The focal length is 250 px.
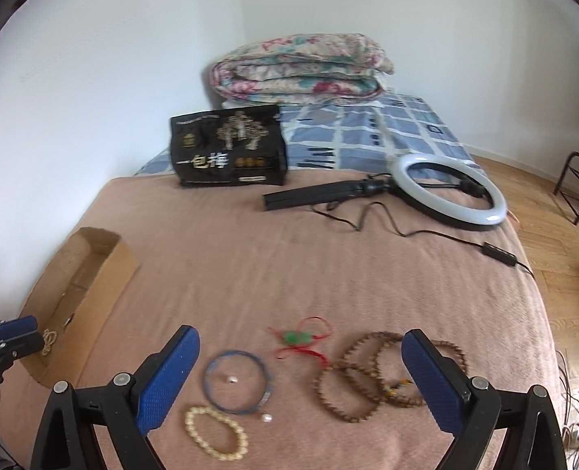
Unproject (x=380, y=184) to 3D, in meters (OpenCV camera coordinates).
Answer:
(0.159, -0.090, 0.414)

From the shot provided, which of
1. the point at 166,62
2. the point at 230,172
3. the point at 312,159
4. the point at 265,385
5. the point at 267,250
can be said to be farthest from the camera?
the point at 166,62

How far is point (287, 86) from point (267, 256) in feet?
2.801

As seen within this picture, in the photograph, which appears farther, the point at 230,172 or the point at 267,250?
the point at 230,172

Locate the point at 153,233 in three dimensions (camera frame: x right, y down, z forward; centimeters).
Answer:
(-24.5, -0.6, 40.4)

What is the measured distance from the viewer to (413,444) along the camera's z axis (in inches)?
5.80

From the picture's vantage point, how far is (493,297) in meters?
0.243

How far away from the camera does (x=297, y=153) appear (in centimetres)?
60.1

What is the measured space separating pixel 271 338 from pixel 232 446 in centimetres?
12.5

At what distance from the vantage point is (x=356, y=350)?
23.0 cm

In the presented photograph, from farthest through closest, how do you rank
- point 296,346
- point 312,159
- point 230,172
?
point 312,159, point 230,172, point 296,346

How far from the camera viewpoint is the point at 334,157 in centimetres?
56.4

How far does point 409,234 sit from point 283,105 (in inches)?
32.85

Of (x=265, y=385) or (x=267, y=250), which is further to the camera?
(x=267, y=250)

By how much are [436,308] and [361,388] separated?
0.436 ft

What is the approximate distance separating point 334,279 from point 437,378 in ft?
0.770

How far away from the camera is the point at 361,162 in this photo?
1.764 ft

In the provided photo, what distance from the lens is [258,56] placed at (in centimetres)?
80.9

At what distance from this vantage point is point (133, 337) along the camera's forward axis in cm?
25.9

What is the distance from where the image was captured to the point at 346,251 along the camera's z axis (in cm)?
33.3

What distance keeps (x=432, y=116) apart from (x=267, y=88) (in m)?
0.700

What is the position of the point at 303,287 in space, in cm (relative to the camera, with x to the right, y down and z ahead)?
(1.7, 6.3, 29.7)
